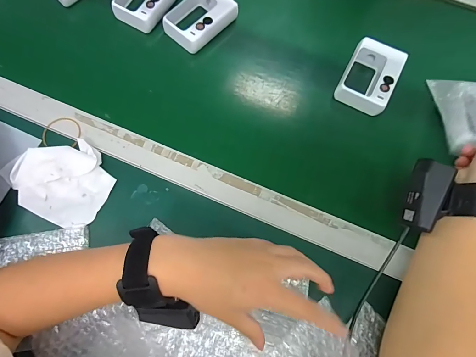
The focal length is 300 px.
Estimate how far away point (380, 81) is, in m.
0.403
